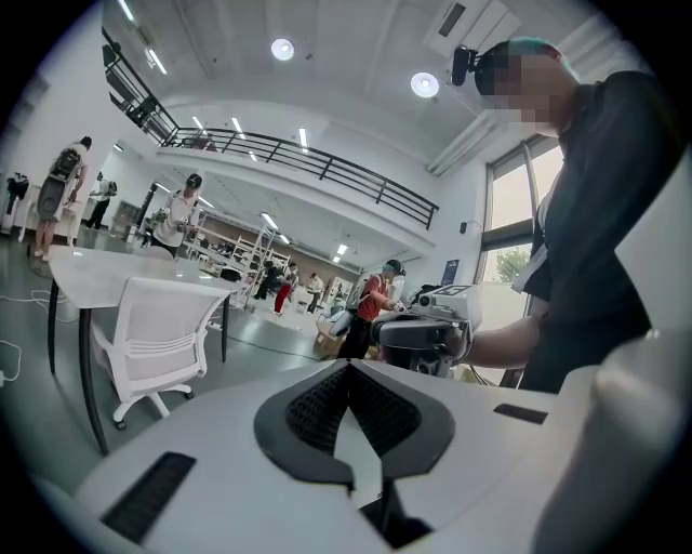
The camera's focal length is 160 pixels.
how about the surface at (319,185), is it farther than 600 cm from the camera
Nope.

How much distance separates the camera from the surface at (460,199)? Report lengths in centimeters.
Somewhere near 266.5 cm.

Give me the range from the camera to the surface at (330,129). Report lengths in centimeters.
331.0 cm or so.

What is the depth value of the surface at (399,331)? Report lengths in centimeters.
The camera is 17.0 cm from the surface at (399,331).

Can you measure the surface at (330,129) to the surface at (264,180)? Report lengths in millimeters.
About 2268 mm, straight-line.

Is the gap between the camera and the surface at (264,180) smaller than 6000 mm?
Yep.

